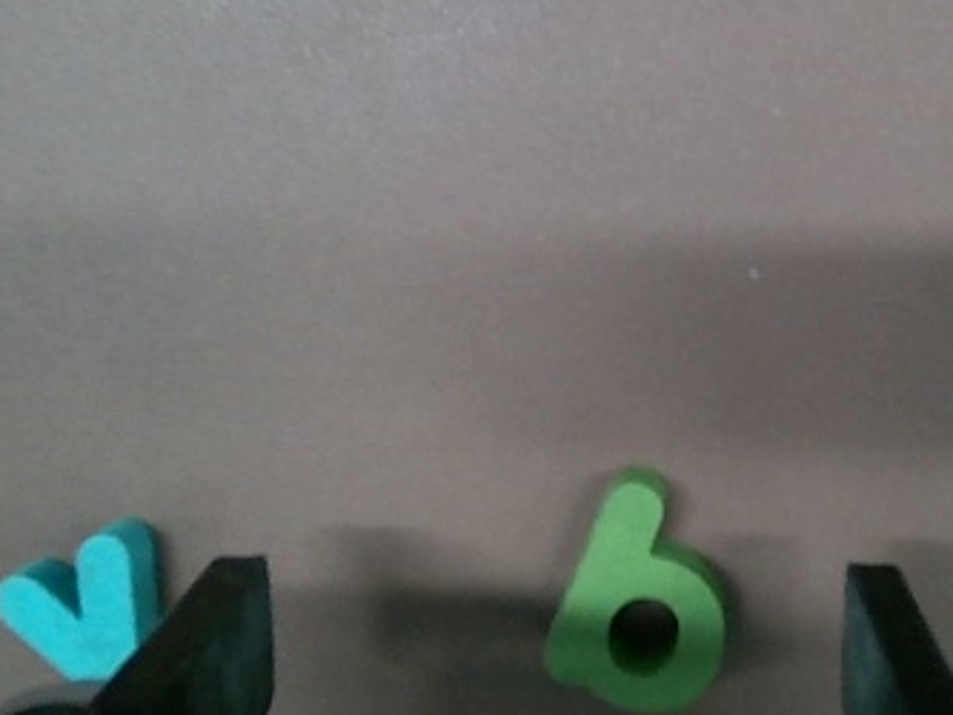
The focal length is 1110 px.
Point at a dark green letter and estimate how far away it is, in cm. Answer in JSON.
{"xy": [642, 593], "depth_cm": 15.9}
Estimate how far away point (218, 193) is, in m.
0.168
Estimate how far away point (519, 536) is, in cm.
16.7
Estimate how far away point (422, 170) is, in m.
0.166
